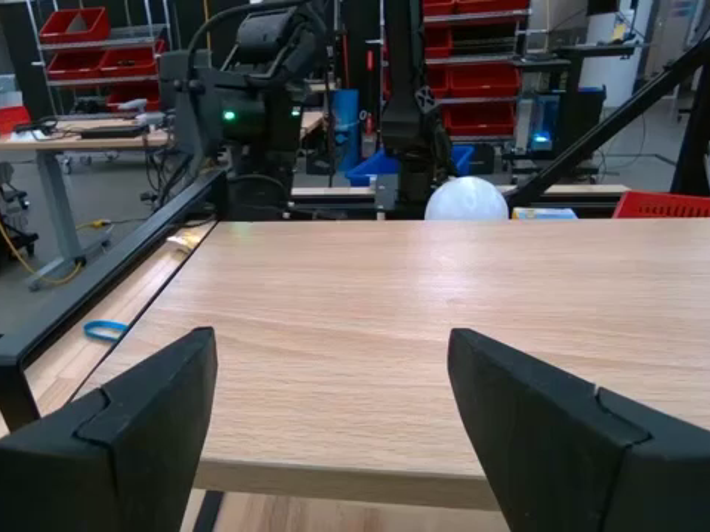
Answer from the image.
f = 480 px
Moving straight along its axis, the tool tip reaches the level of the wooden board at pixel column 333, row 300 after 10.5 cm.
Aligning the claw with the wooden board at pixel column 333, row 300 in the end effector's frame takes 0.8 cm to the right and 3.2 cm down.
